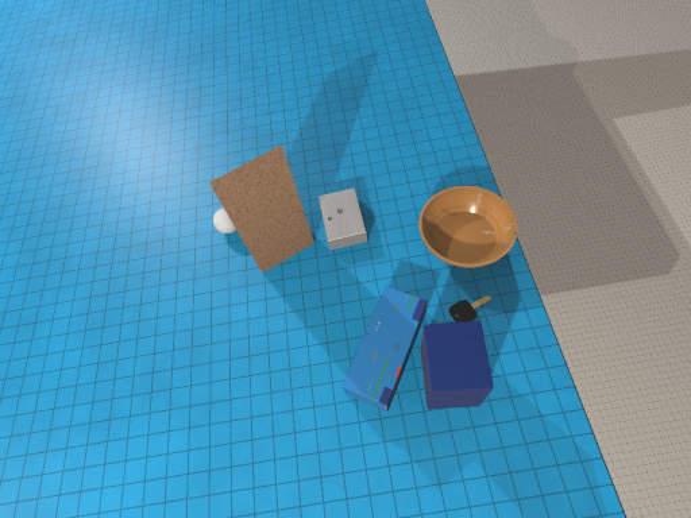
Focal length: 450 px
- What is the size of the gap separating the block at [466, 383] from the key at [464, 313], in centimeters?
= 2.2
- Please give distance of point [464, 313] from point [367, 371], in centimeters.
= 11.4
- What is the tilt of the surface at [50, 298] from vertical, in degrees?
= 90
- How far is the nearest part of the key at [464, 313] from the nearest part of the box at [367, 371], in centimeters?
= 2.2
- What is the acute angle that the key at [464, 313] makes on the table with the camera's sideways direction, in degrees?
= 27
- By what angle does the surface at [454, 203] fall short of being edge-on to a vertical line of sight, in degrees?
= 35
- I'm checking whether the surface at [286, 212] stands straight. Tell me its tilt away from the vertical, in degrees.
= 0
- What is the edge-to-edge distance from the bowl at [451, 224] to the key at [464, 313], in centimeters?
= 2.9
